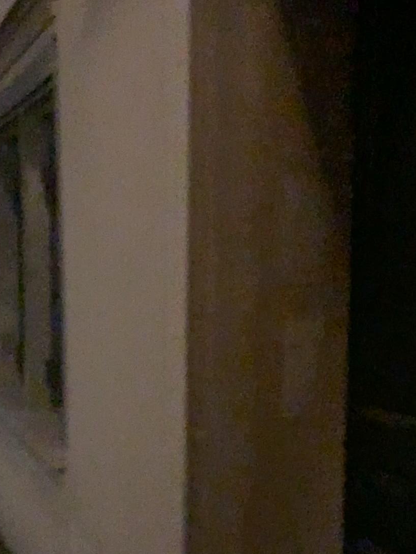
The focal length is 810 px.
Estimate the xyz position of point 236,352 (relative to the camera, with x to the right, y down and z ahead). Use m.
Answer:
(0.06, 0.15, 1.64)

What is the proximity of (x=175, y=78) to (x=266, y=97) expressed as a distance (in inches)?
15.0

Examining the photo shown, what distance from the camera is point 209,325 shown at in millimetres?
1766

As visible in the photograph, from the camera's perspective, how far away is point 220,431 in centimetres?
172

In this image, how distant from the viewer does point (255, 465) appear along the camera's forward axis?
1624mm

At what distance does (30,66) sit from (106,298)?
1368mm

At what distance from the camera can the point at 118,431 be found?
86.7 inches

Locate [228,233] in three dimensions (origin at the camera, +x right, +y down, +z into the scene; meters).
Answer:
(0.04, -0.09, 1.67)

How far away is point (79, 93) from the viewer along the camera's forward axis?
2.67 metres

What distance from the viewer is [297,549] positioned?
5.53 feet

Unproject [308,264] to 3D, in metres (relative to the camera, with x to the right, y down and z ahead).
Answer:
(0.20, -0.03, 1.65)

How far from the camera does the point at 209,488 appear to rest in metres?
1.76

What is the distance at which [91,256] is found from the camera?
8.58 ft

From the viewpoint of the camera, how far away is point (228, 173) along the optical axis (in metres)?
1.67
